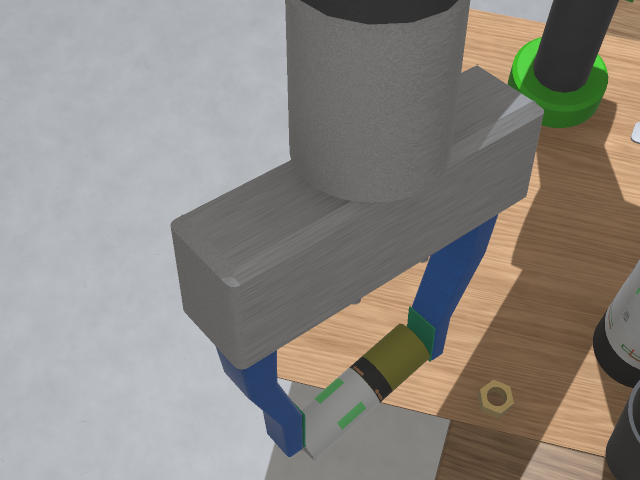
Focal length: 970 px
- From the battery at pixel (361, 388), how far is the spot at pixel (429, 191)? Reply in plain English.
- The estimated distance from the spot at pixel (429, 191) to the battery at pixel (361, 388) is 4.7 inches.
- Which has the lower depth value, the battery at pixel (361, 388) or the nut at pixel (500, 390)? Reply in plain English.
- Of the battery at pixel (361, 388) and the nut at pixel (500, 390), the shallower in depth is the battery.
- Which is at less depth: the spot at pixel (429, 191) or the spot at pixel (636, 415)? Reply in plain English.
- Depth-wise, of the spot at pixel (429, 191) and the spot at pixel (636, 415), the nearer is the spot at pixel (429, 191).
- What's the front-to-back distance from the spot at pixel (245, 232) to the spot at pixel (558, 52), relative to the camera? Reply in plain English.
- The distance from the camera to the spot at pixel (558, 52) minus the distance to the spot at pixel (245, 232) comes out to 22.4 inches.
